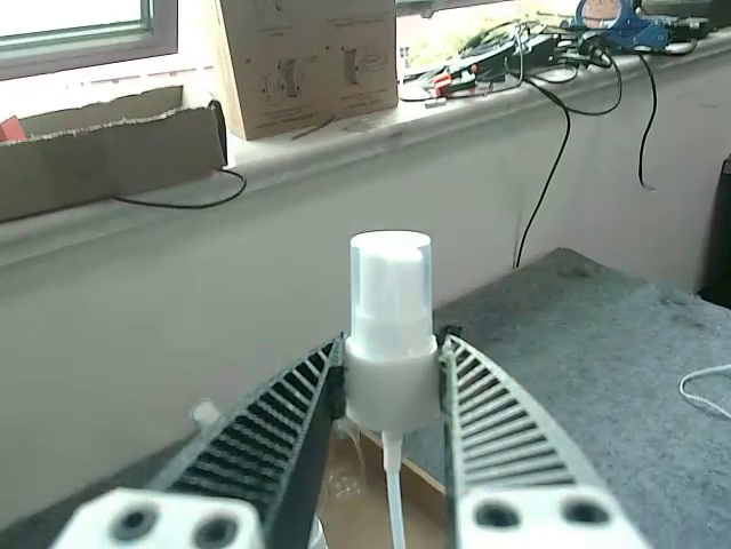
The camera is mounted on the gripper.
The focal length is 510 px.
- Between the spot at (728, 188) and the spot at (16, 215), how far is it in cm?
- 135.1cm or so.
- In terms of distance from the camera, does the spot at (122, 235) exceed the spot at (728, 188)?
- No.
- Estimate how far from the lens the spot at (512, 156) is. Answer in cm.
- 69.8cm, roughly.
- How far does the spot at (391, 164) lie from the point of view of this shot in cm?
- About 58.0cm.
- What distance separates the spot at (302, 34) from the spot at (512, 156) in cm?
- Around 33.3cm.
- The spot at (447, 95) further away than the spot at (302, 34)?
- Yes.
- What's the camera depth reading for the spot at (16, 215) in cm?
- The depth is 36.3cm.
